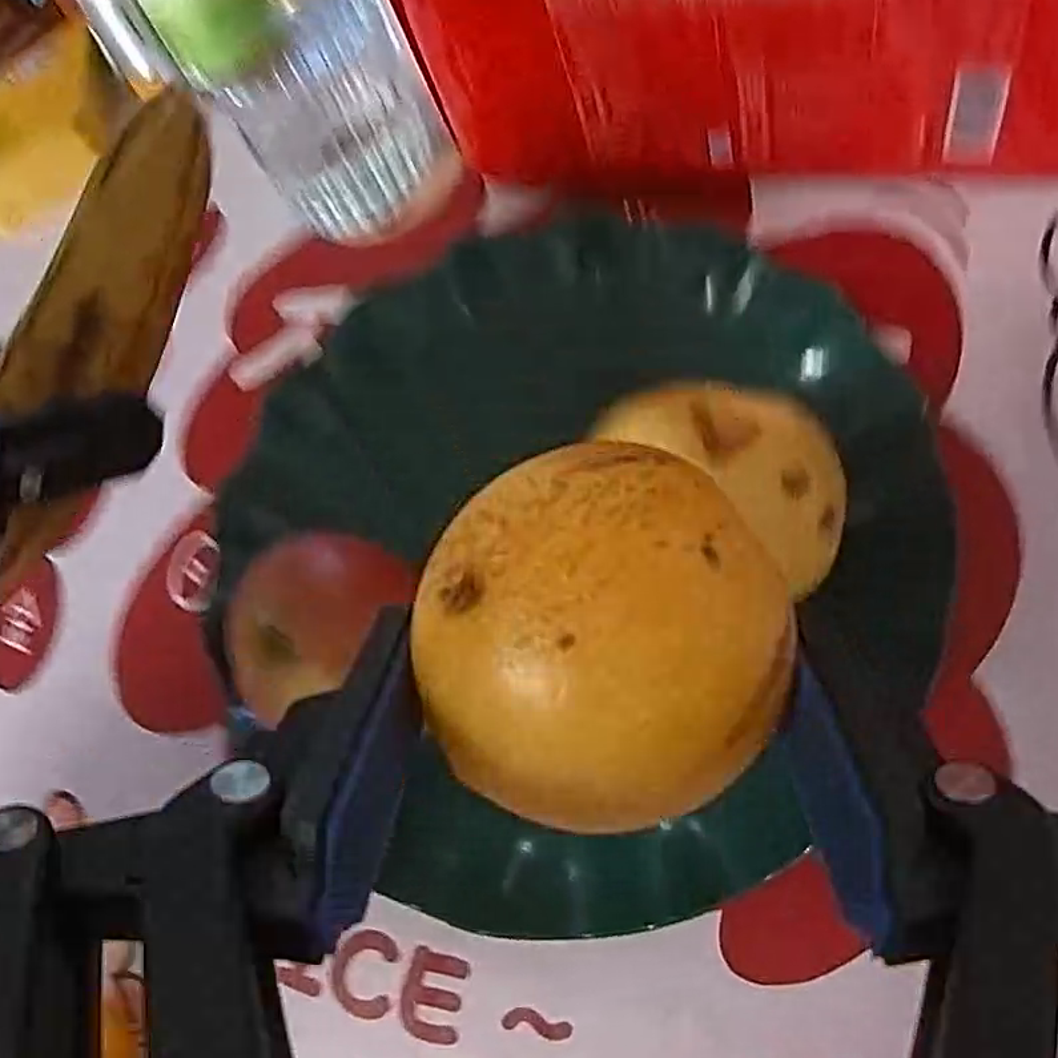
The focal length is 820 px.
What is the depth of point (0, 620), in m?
0.288
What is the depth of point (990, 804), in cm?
7.0
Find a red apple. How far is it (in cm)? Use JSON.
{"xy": [304, 610], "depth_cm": 20.0}
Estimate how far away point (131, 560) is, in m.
0.290
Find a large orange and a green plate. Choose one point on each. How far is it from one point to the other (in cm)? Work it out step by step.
Large orange: at (599, 622), depth ≈ 9.0 cm
Green plate: at (481, 363), depth ≈ 28.9 cm
Offset in the image plane ≈ 5.9 cm
Depth offset = 28.9 - 9.0 = 19.9 cm
Distance = √(offset in the image plane² + depth offset²) = √(5.9² + 19.9²) = 20.8 cm
